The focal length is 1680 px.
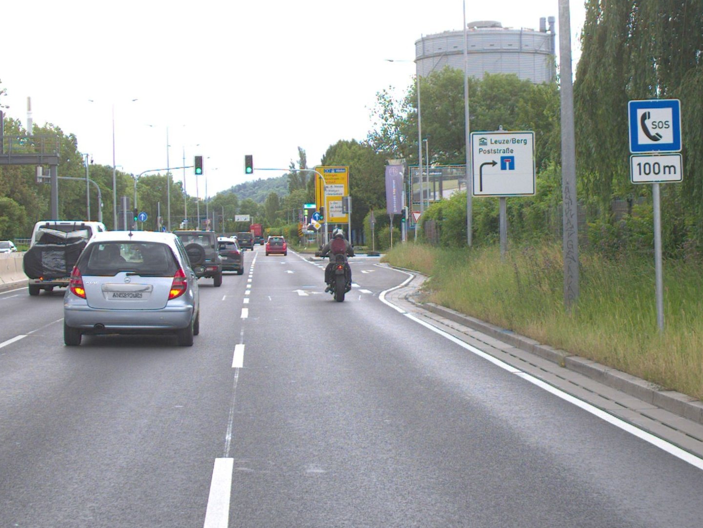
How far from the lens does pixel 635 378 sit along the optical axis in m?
16.9

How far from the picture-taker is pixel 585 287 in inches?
900

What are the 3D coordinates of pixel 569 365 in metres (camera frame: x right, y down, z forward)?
(2.57, 1.19, 19.78)

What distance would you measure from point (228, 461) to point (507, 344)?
41.7 feet

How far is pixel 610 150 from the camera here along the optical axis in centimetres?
2743

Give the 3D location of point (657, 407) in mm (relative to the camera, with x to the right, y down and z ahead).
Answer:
(2745, 1282, 15072)

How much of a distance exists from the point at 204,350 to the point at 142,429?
29.8 ft

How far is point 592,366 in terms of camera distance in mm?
18581

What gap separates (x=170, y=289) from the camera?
21.8m

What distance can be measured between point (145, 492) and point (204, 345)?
12.1 m

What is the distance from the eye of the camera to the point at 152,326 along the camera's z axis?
21.8m

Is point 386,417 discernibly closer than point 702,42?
Yes

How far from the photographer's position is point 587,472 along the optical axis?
36.2 ft

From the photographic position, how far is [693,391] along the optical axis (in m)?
14.9

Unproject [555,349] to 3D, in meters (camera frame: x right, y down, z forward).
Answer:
(2.56, 1.06, 21.03)

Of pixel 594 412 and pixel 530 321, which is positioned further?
pixel 530 321

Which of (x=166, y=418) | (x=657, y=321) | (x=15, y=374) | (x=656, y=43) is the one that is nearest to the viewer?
(x=166, y=418)

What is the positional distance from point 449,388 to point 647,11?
12653 millimetres

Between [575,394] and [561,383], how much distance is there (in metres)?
1.36

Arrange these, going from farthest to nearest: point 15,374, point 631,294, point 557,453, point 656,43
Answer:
point 656,43
point 631,294
point 15,374
point 557,453

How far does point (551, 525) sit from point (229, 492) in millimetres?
2152

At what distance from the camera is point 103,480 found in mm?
10590

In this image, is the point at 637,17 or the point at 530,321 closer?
the point at 530,321
